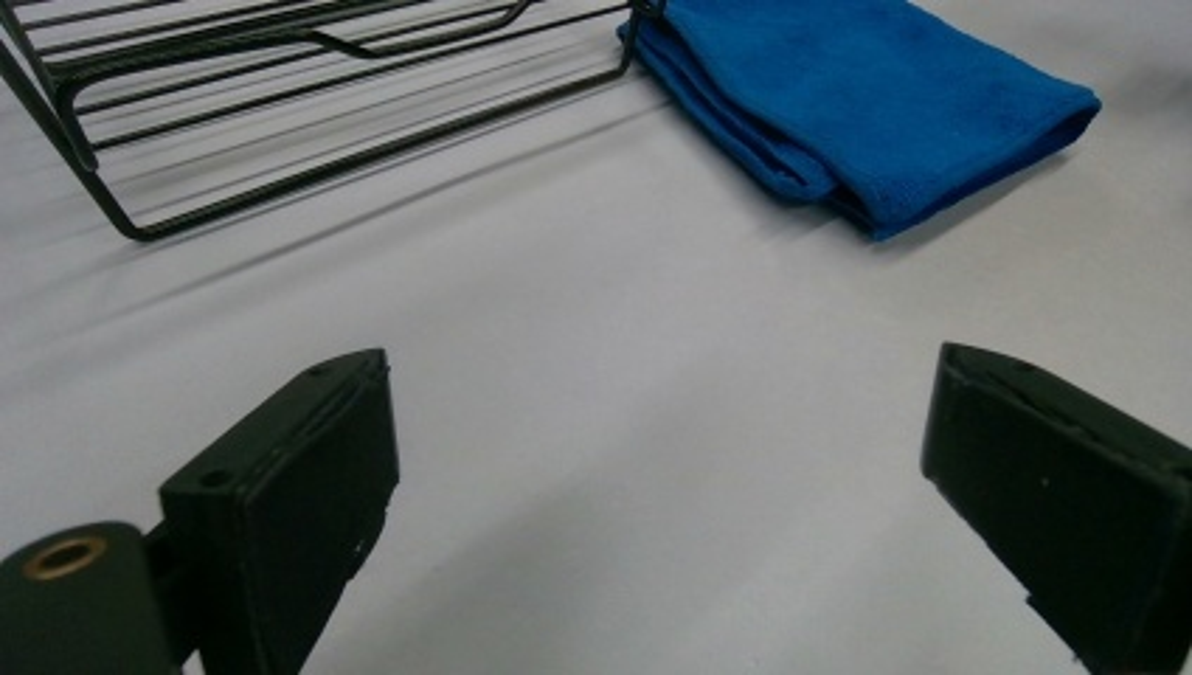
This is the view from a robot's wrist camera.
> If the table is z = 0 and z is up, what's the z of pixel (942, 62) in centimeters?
about 1.6 centimeters
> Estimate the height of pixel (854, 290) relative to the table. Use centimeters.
about 0.0 centimeters
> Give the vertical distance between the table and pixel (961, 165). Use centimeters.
about 1.5 centimeters
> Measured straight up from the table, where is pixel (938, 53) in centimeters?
about 1.6 centimeters
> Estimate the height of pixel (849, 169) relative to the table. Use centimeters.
about 1.6 centimeters
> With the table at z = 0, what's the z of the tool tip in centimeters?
about 5.0 centimeters
